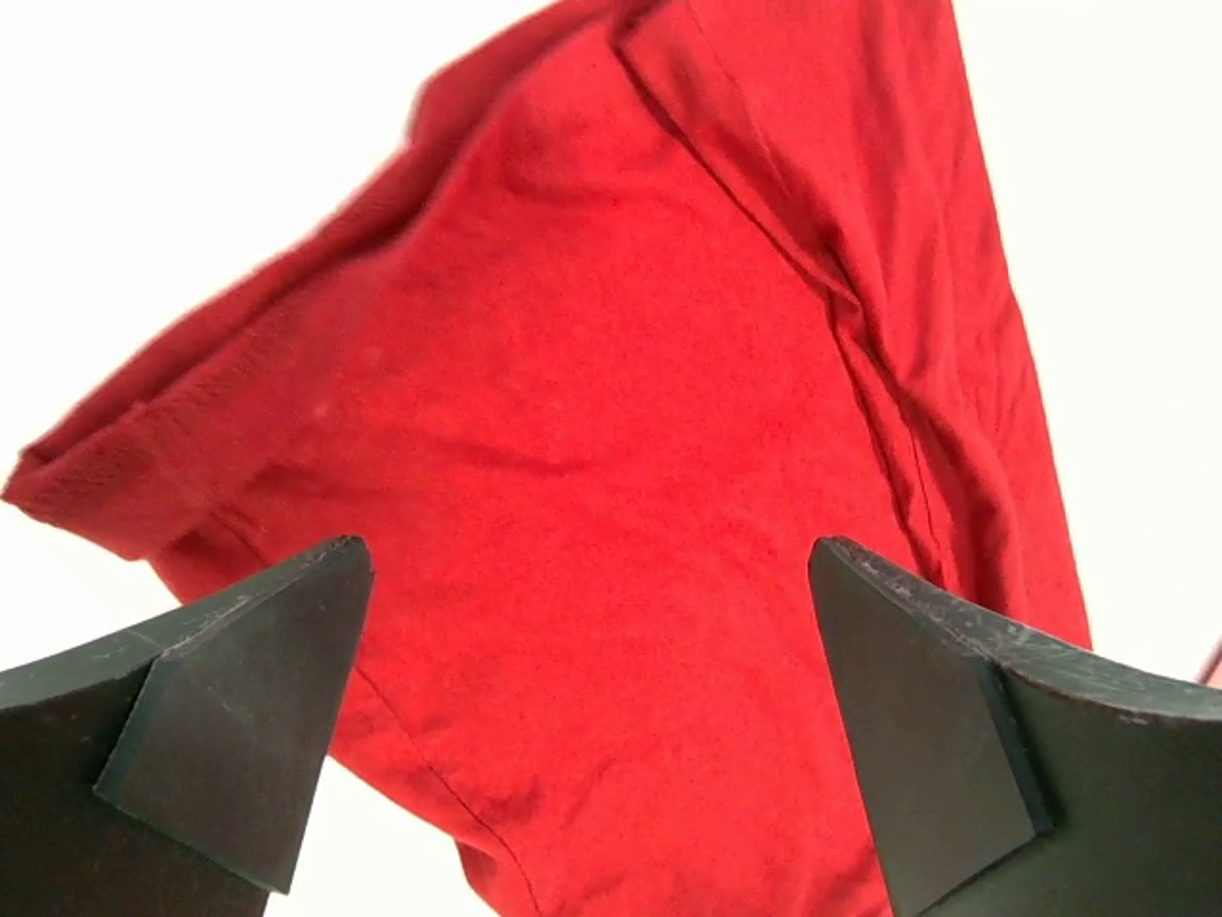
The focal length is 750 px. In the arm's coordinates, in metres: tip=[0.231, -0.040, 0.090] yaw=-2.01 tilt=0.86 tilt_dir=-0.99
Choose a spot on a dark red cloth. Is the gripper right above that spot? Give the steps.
Dark red cloth: at (663, 319)
Where the gripper would land: (450, 480)
Offset right in the picture: about 0.074 m
Offset up in the picture: about 0.046 m
Picture right, in the arm's axes = (cos(yaw), sin(yaw)) = (cos(-2.01), sin(-2.01)) = (-0.425, -0.905)
Picture up, in the arm's axes = (-sin(yaw), cos(yaw)) = (0.905, -0.425)
Move = offset right * picture right + offset up * picture up = 0.074 * (-0.425, -0.905) + 0.046 * (0.905, -0.425) = (0.010, -0.087) m
Goal = tip + move = (0.231, -0.040) + (0.010, -0.087) = (0.241, -0.127) m
Distance to move = sqrt(0.010^2 + (-0.087)^2) = 0.088 m
Lined up (within 0.02 m)? 0.088 >= 0.02, so no
